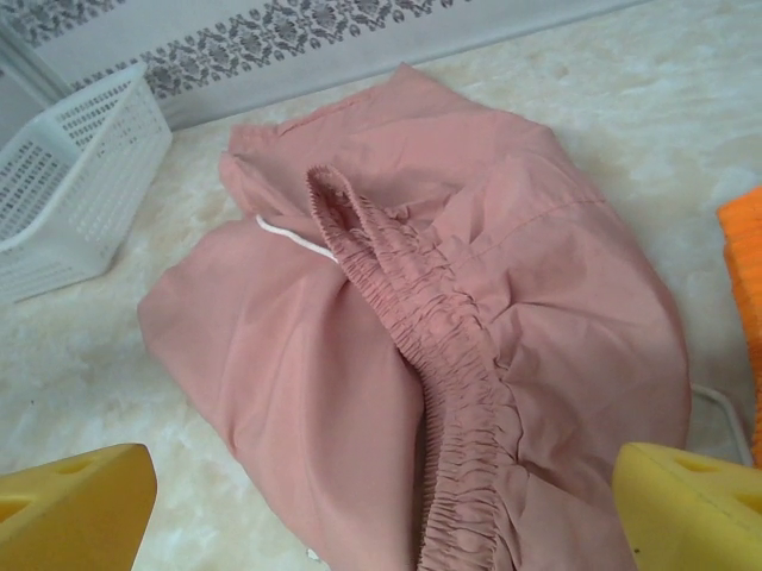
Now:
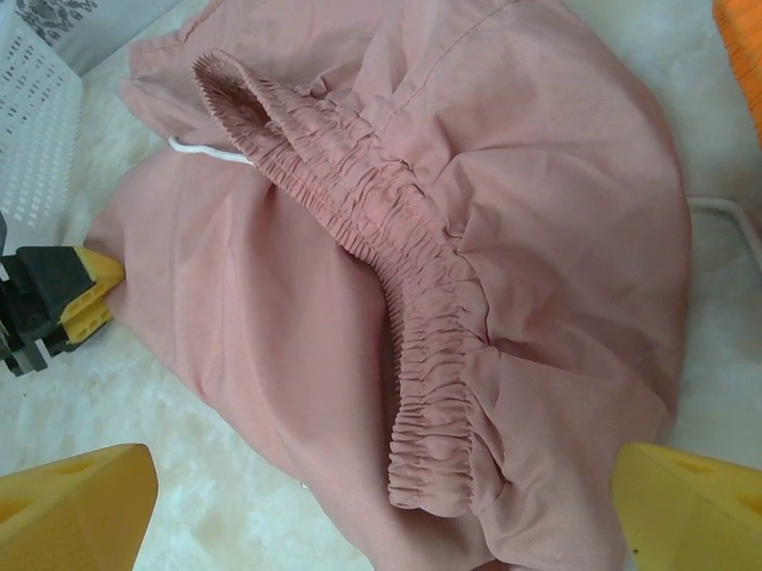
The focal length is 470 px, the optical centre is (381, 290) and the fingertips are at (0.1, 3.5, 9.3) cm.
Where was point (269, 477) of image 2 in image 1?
[277, 539]
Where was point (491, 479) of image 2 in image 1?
out of view
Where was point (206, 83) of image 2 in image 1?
[313, 186]
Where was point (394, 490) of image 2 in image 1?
[423, 569]
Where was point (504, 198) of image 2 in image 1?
[546, 346]
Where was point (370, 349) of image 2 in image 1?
[409, 442]
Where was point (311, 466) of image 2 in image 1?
[342, 535]
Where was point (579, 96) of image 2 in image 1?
[619, 286]
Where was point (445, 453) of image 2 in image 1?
[473, 547]
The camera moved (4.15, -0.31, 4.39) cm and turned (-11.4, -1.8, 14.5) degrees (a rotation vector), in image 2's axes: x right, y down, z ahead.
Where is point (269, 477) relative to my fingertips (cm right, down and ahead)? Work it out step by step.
Match in image 1: (277, 539)
Lens distortion: small
Without the rotation = (277, 539) rotated by (11.4, 1.8, -14.5) degrees = (349, 444)
Disparity in x = 349 − 269 = 80 px
Pixels from centre = 349 − 381 = -32 px
Depth = (focal length × move right − pixels from centre × move ahead) ÷ disparity = (470 × 4.15 − (-32) × 4.39) ÷ 80 = (1950.5 − (-140.48)) ÷ 80 = 2090.98 ÷ 80 = 26.1 cm
Right of the camera = (x − centre x) × depth ÷ focal length = (269 − 381) × 26.1 ÷ 470 = -6.2 cm
Down from the camera = (y − centre y) × depth ÷ focal length = (477 − 290) × 26.1 ÷ 470 = 10.4 cm
Offset = (right, down, depth) − fingertips = (-6.2, 10.4, 26.1) − (0.1, 3.5, 9.3) = (-6.3, 6.9, 16.8) cm
Between the fingers? no
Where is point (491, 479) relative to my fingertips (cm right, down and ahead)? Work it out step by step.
Match in image 1: out of view, so can't triangulate
Depth by eye ≈ 15.2 cm
Right of the camera = (x − centre x) × depth ÷ focal length = (491 − 381) × 15.2 ÷ 470 = 3.6 cm
Down from the camera = (y − centre y) × depth ÷ focal length = (479 − 290) × 15.2 ÷ 470 = 6.1 cm
Offset = (right, down, depth) − fingertips = (3.6, 6.1, 15.2) − (0.1, 3.5, 9.3) = (3.5, 2.6, 5.9) cm
Between the fingers? no
